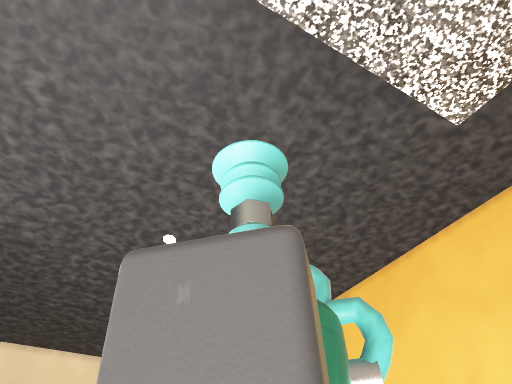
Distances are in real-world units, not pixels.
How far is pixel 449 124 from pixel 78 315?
243.0 centimetres

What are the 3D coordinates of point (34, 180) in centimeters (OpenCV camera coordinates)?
(-92.8, -4.8, 172.4)

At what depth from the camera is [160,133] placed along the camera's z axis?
156.5 centimetres

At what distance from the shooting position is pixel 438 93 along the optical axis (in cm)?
46.1

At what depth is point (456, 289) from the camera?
6.396 feet

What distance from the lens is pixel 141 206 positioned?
1881mm

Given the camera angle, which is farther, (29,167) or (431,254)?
(431,254)

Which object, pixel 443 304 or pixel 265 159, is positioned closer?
pixel 265 159

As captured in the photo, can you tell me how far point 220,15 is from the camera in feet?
4.051

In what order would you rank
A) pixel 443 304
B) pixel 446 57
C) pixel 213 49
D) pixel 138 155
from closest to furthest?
pixel 446 57 < pixel 213 49 < pixel 138 155 < pixel 443 304

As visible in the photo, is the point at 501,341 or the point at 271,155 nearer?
the point at 271,155

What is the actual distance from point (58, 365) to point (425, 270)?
2.645 metres

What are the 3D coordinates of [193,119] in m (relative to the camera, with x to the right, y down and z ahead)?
(-0.231, -0.268, 1.522)

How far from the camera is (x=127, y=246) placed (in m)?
2.113

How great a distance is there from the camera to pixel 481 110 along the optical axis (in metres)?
1.551

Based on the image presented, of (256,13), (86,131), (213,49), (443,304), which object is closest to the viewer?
(256,13)

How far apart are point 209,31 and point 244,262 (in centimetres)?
131.7

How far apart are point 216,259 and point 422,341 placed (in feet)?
7.325

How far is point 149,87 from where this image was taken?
1.411 metres

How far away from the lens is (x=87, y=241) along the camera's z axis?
2065mm

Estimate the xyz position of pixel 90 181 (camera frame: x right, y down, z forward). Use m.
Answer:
(-0.702, -0.045, 1.743)

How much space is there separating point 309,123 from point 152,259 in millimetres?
1533
